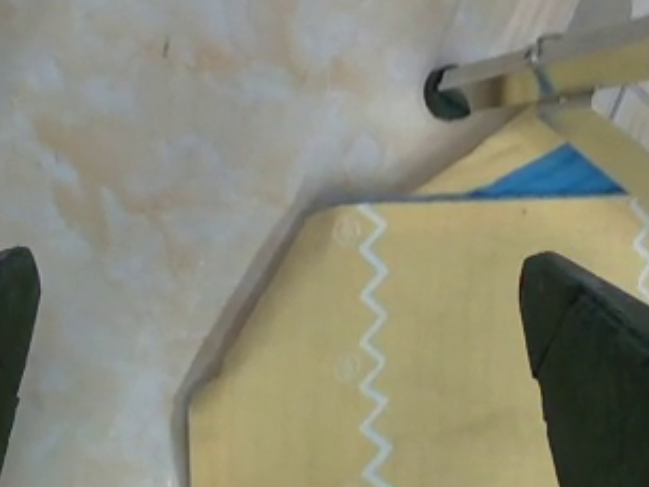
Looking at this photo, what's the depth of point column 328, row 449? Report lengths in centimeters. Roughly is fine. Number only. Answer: 32
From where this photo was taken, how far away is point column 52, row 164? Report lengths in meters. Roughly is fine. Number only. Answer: 0.28
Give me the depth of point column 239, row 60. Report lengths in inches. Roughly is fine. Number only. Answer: 12
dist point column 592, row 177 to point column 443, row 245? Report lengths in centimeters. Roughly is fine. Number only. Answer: 8
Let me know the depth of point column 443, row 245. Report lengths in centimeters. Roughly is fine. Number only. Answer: 33
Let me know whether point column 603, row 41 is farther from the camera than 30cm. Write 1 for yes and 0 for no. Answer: 0
